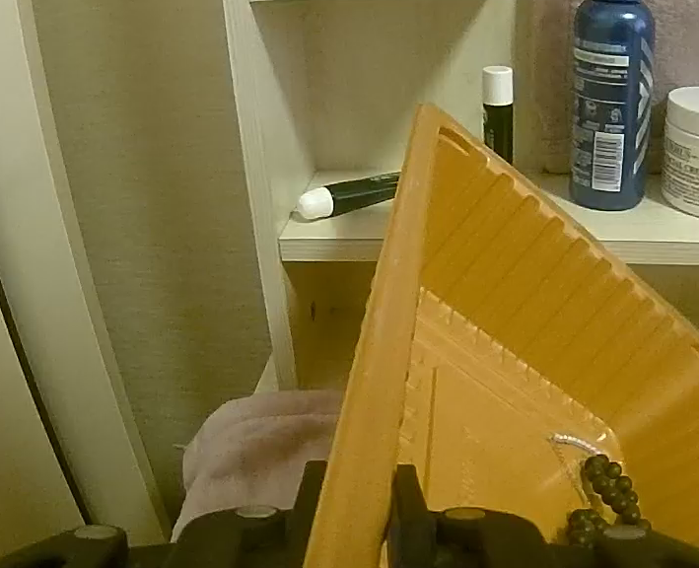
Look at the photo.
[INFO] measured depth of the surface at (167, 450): 57.3 centimetres
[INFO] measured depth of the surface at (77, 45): 41.3 centimetres
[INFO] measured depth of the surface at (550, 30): 36.2 centimetres
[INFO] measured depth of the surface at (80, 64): 41.9 centimetres
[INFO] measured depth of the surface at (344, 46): 39.9 centimetres
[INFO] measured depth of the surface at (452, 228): 30.0 centimetres
